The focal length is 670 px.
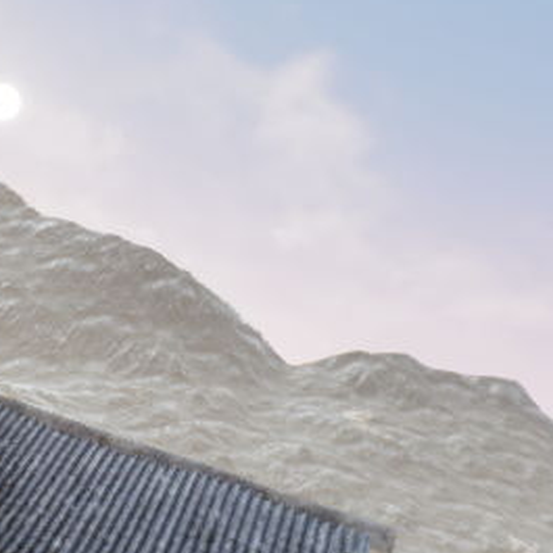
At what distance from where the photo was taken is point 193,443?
235 ft

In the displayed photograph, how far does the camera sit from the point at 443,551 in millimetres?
67871

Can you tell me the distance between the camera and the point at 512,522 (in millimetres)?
85462

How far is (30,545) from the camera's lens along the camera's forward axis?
378 inches

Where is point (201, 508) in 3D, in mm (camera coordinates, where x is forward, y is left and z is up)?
(10824, 1314, -3801)

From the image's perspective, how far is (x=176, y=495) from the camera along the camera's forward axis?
10.9m

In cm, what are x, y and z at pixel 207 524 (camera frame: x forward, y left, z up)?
(1059, 119, -398)

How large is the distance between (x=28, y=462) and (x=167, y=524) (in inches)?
105

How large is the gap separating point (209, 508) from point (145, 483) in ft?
3.78

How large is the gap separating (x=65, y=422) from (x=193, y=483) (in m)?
2.61

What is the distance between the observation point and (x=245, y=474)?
69.9 metres

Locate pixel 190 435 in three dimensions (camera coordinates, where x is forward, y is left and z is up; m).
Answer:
(73.32, 10.05, -17.79)

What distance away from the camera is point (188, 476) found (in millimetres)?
11322

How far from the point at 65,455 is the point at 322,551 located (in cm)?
447

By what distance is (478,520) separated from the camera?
81622 millimetres

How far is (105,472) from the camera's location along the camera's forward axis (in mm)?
11050

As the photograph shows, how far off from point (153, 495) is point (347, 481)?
69.9 metres
